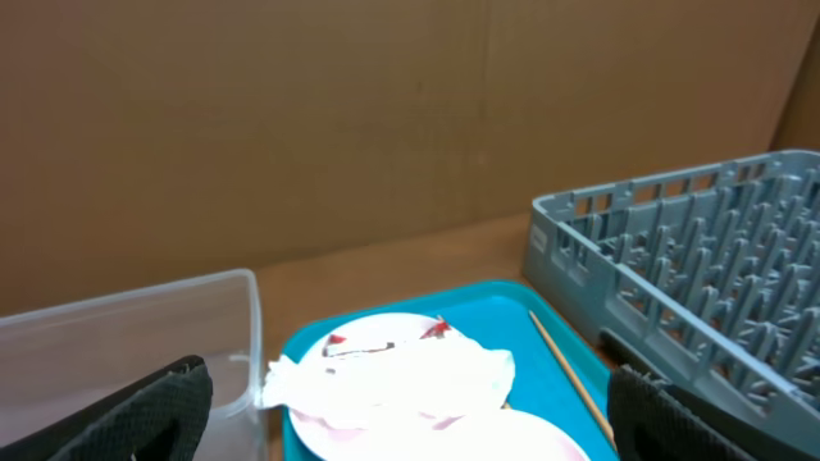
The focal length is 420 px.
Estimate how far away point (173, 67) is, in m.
0.484
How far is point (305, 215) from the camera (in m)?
0.616
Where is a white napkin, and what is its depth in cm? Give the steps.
Position in the image: (408, 386)
Edges: (384, 351), (392, 426)
Size in the image = √((392 − 384)² + (426 − 351)²) = 75 px
True size ≈ 6.6 cm
Depth = focal length × true size / size in the image = 420 × 6.6 / 75 = 37.0 cm
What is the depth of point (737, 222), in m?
0.627
